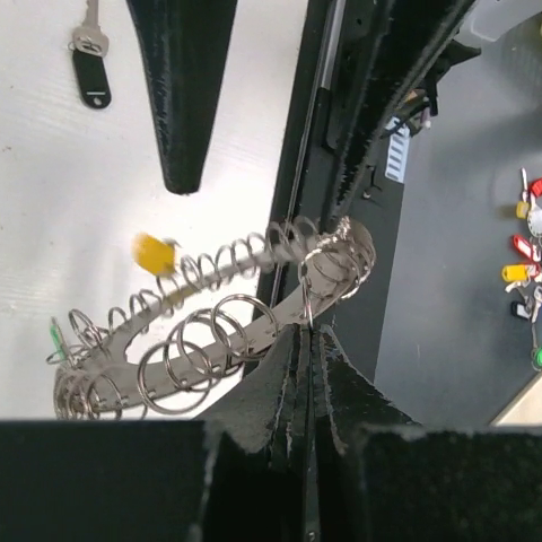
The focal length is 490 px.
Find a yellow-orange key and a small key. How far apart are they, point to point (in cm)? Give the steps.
Yellow-orange key: pixel (153, 253), depth ≈ 39.9 cm
Small key: pixel (89, 40), depth ≈ 37.4 cm
Difference across the image ≈ 16.8 cm
Depth difference = 39.9 − 37.4 = 2.5 cm
Distance = √(difference across the image² + depth difference²) = √(16.8² + 2.5²) = 17.0 cm
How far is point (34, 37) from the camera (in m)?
0.356
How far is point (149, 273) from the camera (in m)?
0.397
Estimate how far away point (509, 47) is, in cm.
68.0
